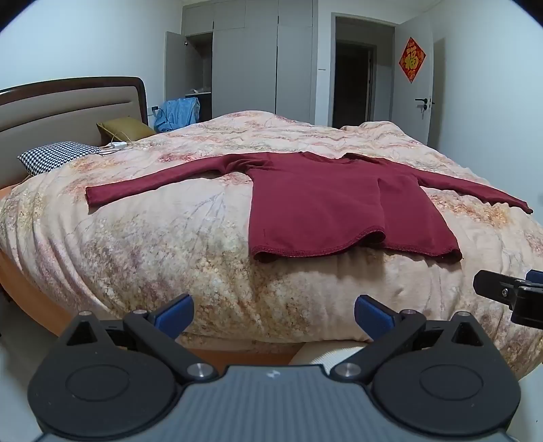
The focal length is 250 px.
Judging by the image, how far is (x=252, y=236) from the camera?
0.998 feet

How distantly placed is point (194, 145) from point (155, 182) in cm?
46.9

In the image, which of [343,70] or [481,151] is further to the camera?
[343,70]

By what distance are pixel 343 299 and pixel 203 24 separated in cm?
362.0

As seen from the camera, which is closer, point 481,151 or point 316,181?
point 316,181

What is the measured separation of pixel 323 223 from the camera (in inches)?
12.53

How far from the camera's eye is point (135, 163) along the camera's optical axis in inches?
26.08

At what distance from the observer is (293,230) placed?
1.021 ft

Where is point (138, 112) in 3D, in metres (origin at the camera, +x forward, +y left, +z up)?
(1.813, 1.206, 1.088)

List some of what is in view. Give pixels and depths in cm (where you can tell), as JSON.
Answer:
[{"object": "open white door", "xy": [416, 85], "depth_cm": 199.1}, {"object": "grey wardrobe", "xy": [251, 61], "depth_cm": 254.2}, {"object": "blue garment", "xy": [176, 114], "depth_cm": 244.2}, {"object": "black-and-white houndstooth pillow", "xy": [58, 156]}, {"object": "red diamond-shaped decoration", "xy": [411, 60], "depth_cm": 194.4}, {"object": "olive cushion", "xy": [124, 128], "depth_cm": 147.0}]

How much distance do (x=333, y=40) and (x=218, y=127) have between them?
7.060ft

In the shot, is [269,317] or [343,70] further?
[343,70]

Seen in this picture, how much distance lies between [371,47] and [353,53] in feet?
1.268

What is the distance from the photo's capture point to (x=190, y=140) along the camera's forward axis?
0.994 meters

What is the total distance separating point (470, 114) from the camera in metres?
1.606

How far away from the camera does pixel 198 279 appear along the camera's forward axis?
0.295 meters

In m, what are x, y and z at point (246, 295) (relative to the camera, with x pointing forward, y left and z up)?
(0.286, 0.032, -0.070)

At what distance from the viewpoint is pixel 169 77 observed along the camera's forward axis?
2448 mm
